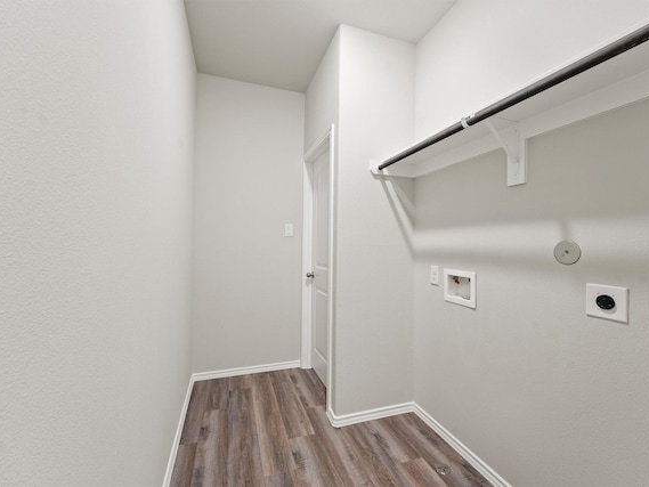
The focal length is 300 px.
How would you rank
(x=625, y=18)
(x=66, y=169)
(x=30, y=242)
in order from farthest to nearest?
(x=625, y=18)
(x=66, y=169)
(x=30, y=242)

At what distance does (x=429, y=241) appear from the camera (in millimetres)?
1904

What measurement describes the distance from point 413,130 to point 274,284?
171cm

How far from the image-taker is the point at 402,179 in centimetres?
203

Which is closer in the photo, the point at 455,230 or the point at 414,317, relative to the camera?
the point at 455,230

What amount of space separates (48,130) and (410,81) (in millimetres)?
2108

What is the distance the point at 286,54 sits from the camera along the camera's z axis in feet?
7.52

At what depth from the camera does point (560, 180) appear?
115cm

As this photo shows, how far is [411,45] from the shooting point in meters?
2.08

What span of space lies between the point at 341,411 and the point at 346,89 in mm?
2033

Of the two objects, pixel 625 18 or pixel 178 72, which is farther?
pixel 178 72

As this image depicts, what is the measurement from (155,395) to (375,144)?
178cm

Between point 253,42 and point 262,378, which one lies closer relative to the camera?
point 253,42

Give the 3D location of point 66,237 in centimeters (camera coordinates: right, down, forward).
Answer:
(-45, -1, 54)

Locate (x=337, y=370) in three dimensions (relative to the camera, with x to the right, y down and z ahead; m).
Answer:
(0.08, 0.79, 1.89)

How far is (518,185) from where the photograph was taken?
1.32 m

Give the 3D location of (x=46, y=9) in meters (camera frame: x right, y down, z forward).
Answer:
(-0.42, -0.35, 0.47)

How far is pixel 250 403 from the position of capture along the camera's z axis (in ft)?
7.11

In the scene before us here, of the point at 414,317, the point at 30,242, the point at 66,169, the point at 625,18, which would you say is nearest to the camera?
the point at 30,242

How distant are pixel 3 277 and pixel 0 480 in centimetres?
24

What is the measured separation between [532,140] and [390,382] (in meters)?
1.61

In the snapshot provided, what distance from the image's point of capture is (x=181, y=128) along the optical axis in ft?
5.95

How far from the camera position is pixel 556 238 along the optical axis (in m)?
1.17
